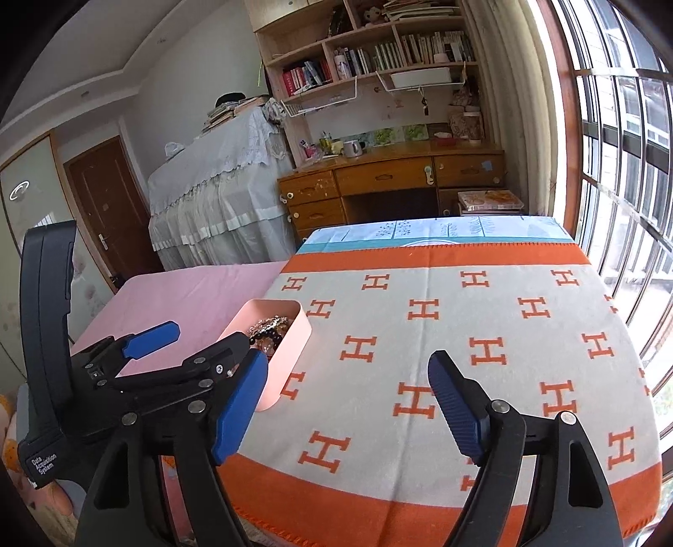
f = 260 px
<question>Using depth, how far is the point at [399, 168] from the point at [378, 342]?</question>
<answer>It comes to 1.14m.</answer>
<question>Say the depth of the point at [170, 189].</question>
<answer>Estimated at 1.94m.</answer>
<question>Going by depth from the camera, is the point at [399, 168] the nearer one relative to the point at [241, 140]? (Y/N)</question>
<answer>Y</answer>
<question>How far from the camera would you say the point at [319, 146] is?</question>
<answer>I'd say 1.80m.</answer>
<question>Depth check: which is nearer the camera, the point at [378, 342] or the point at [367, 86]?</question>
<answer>Looks like the point at [378, 342].</answer>
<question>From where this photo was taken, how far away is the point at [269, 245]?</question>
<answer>Close to 1.76m.</answer>
